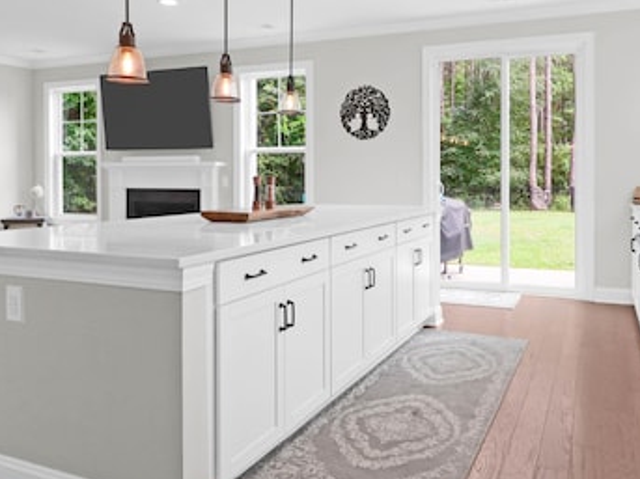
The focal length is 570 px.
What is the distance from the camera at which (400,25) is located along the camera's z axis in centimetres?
544

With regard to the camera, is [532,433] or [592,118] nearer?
[532,433]

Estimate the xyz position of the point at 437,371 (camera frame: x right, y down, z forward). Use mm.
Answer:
(684, 747, 3312)

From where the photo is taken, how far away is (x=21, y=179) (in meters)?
7.99

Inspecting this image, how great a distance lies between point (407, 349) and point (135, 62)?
7.65 ft

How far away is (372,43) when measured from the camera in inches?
222

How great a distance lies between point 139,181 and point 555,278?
16.1ft

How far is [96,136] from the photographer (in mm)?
7658

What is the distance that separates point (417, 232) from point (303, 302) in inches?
61.9

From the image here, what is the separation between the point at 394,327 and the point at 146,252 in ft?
6.38

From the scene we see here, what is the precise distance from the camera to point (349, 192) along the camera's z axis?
5.99m

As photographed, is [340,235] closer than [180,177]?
Yes

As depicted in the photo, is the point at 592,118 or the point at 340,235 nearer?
the point at 340,235

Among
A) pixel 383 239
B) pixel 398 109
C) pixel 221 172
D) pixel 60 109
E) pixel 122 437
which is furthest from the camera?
pixel 60 109

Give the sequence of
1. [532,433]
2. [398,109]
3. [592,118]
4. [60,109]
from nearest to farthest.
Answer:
[532,433], [592,118], [398,109], [60,109]

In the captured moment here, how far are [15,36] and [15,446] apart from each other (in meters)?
5.59

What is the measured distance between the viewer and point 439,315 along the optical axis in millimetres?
4297

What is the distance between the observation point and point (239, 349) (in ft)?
6.90

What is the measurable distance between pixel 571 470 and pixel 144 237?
1893 mm

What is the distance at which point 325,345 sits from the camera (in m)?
2.69

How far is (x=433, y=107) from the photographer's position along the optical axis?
5422 millimetres

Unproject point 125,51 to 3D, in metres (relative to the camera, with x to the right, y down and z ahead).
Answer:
(-0.85, -0.84, 2.57)

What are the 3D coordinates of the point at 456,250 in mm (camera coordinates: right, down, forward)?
(1296, 96, 5324)
